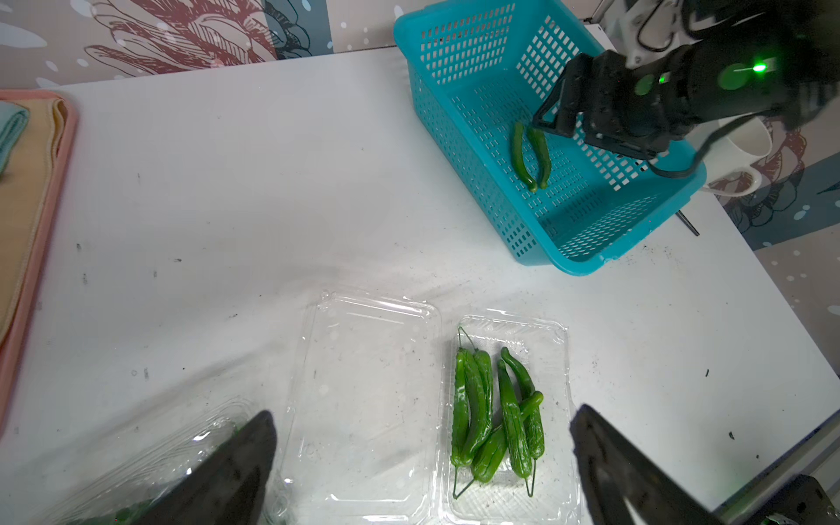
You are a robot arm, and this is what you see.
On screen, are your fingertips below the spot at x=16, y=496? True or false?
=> False.
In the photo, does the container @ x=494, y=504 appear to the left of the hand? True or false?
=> False
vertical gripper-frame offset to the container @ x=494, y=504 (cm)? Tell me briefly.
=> Target offset 25.8 centimeters down.
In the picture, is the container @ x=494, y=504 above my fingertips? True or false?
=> False.
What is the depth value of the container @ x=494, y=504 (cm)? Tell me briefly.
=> Around 30.0 centimeters.
